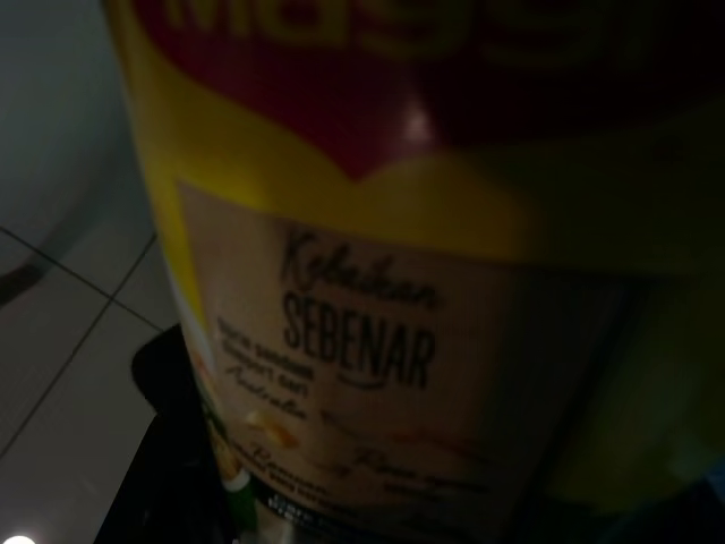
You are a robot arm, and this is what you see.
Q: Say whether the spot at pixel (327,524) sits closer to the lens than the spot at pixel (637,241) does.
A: No.
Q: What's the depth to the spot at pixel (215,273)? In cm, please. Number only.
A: 6.2
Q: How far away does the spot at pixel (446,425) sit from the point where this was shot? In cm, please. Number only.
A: 6.1
